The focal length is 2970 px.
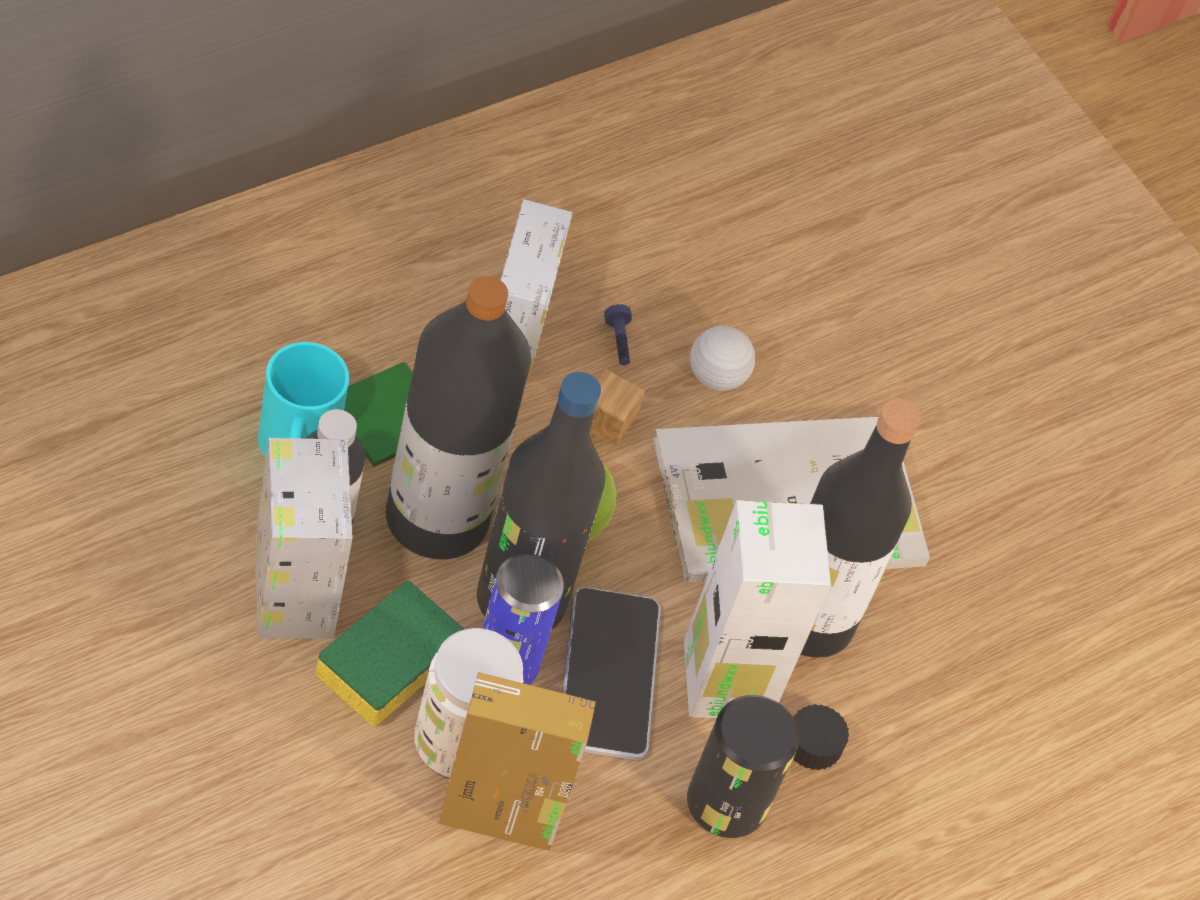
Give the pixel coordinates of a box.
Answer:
[534, 266]

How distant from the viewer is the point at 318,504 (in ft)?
7.488

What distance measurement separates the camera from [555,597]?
7.535ft

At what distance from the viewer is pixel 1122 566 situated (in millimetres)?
2568

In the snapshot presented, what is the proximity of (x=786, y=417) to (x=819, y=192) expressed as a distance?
262 millimetres

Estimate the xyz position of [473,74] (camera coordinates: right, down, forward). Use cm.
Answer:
(-11.9, -35.3, 279.0)

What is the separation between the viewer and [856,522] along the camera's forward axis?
2.305 m

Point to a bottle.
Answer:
(458, 424)

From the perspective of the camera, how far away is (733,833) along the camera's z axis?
7.691ft

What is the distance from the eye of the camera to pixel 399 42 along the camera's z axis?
268.4cm

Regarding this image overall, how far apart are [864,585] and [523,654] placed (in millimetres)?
279

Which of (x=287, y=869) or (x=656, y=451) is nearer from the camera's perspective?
(x=287, y=869)

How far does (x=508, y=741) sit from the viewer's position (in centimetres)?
219.6

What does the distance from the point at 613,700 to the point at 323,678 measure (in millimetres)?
234

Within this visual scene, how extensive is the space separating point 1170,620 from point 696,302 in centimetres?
50.1

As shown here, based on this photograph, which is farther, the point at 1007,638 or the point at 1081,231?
the point at 1081,231

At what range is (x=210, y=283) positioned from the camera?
101.33 inches

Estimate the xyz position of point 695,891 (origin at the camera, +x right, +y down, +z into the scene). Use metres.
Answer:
(0.075, 0.345, 2.324)

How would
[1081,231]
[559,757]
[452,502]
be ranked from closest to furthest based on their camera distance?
[559,757]
[452,502]
[1081,231]
